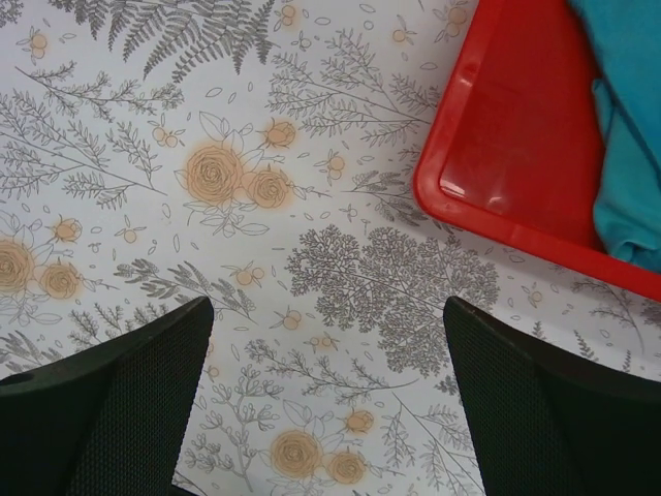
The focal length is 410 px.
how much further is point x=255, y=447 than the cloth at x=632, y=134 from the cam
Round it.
Around 2 inches.

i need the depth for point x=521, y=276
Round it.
Around 12 inches.

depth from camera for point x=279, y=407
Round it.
Around 12 inches.

